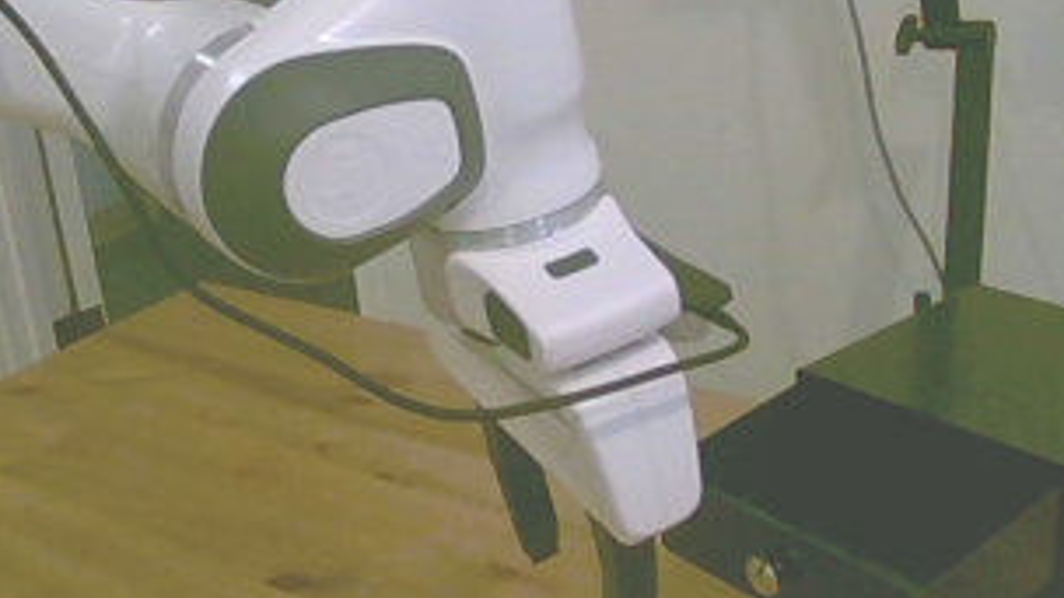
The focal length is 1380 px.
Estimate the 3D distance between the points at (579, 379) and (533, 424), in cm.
7.8
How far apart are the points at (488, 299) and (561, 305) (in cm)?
3.3
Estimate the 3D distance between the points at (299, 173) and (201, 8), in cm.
12.5
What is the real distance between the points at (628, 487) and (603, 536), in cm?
6.5
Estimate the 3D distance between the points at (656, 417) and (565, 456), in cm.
5.9
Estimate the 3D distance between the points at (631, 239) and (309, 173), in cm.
14.7
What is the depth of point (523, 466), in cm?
68.0
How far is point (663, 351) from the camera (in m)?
0.536
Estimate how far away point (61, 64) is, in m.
0.563
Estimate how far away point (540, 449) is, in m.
0.599
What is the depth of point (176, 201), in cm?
52.6
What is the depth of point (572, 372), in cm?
53.0
